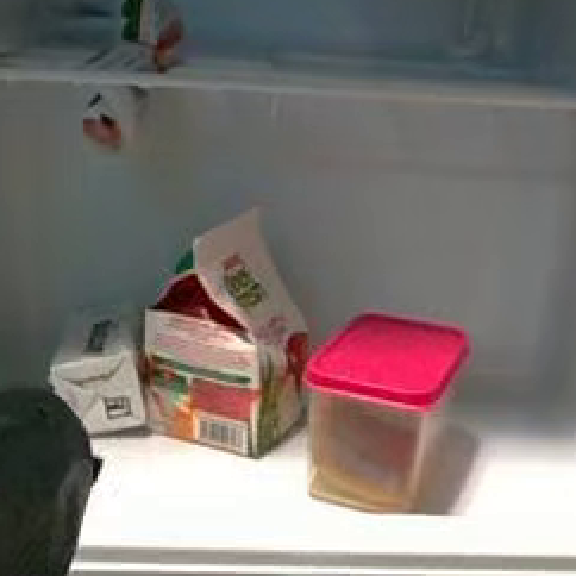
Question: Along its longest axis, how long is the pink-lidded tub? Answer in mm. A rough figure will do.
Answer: 101

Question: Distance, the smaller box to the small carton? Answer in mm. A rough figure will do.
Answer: 63

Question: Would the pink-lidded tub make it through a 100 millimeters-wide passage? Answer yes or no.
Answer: yes

